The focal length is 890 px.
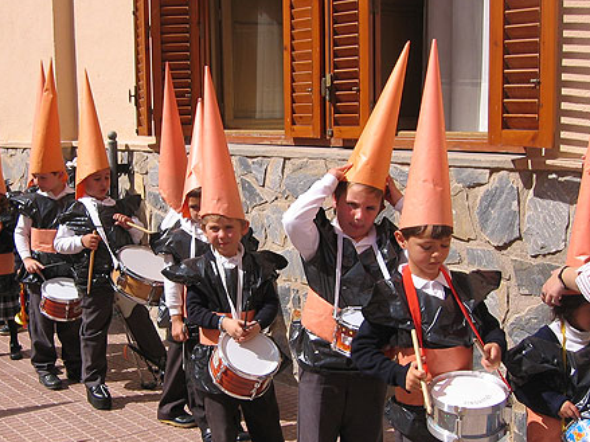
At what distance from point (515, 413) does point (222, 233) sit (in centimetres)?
183

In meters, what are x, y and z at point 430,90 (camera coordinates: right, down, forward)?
(0.52, -0.50, 3.45)

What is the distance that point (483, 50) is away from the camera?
5.65 m

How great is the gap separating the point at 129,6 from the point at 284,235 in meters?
3.00

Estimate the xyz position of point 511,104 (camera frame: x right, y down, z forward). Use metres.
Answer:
(1.11, -0.60, 4.66)

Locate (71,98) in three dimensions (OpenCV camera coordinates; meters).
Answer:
(-2.32, -1.27, 9.15)

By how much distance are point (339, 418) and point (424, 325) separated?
35.9 inches

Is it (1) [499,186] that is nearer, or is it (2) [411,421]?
(2) [411,421]

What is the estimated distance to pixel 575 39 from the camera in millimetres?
4504

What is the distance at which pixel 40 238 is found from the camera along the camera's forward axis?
20.7ft

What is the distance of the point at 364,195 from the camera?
3.83m

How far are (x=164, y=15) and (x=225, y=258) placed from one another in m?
3.58

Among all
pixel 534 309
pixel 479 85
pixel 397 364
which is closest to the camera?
pixel 397 364

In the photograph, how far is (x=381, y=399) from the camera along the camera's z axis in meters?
4.15

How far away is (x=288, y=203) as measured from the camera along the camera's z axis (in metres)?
6.20

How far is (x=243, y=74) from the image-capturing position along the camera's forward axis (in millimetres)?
7815

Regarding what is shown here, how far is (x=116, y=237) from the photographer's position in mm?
5975

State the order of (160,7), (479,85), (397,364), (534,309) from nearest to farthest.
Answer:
(397,364)
(534,309)
(479,85)
(160,7)

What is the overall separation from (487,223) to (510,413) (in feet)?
3.33

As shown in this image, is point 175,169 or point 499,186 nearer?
point 499,186

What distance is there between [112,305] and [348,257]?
2740 mm

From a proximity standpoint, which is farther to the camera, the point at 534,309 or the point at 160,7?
the point at 160,7

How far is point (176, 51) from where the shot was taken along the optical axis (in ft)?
24.3
